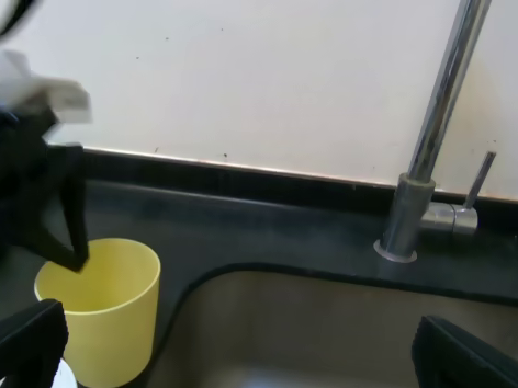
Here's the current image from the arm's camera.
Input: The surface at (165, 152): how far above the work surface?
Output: It's 5.5 cm up.
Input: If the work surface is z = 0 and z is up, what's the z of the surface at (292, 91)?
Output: It's 15.5 cm up.
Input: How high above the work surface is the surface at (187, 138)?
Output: Its height is 7.9 cm.
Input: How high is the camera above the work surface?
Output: It's 24.1 cm up.
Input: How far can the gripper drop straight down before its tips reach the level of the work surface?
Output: The drop is 16.8 cm.
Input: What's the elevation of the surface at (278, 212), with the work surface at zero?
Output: Its height is 0.0 cm.
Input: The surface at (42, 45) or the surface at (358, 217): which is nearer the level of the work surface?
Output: It's the surface at (358, 217).
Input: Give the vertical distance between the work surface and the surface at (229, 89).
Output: Its height is 15.1 cm.
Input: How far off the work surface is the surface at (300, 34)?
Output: Its height is 22.2 cm.
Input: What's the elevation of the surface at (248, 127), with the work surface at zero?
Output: Its height is 10.4 cm.
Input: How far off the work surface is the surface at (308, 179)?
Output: Its height is 4.4 cm.
